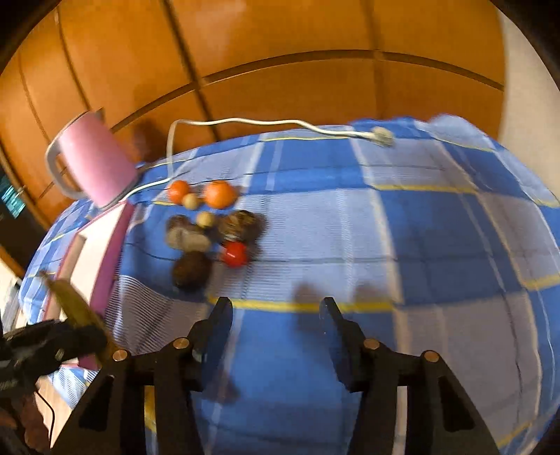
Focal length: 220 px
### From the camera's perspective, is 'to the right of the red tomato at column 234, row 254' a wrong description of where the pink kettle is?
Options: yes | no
yes

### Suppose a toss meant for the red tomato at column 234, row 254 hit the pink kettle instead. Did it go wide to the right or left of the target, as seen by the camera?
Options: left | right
left

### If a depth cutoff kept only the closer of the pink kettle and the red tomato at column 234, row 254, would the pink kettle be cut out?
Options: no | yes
yes

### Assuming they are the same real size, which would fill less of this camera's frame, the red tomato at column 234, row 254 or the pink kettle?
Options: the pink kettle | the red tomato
the pink kettle

